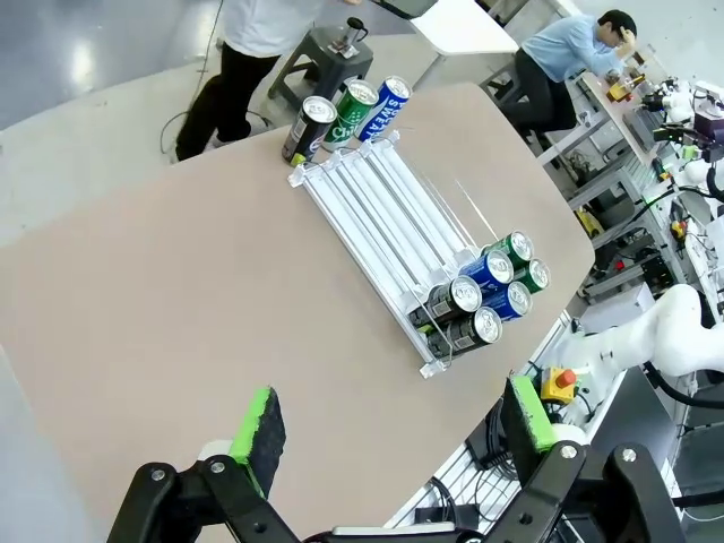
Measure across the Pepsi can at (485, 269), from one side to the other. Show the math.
Physical size ≈ 5.2 cm
Opposite edges: (479, 258), (498, 289)
Size in the image = √((498 − 479)² + (289 − 258)²) = 36 px
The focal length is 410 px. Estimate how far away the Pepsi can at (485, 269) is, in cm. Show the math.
Distance from the camera = focal length × physical size ÷ size in the image = 410 × 5.2 ÷ 36 = 59.2 cm
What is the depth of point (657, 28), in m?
2.81
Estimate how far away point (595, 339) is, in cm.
90.7
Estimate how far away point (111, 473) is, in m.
0.37
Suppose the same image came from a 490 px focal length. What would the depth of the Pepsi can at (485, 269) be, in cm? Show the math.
Distance from the camera = focal length × physical size ÷ size in the image = 490 × 5.2 ÷ 36 = 70.8 cm
